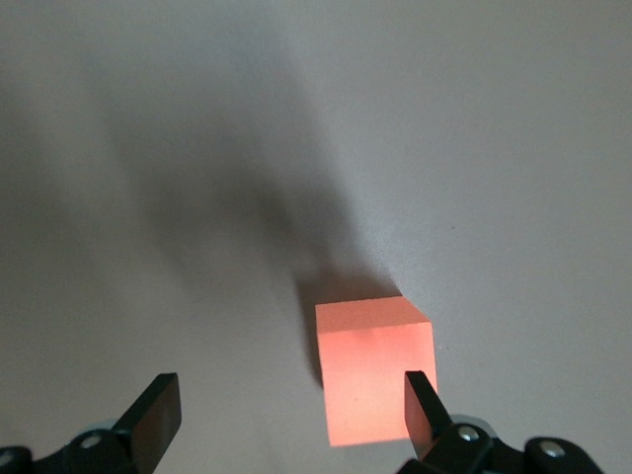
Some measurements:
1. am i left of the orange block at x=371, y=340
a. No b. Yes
b
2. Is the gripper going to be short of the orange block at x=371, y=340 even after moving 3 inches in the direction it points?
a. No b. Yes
a
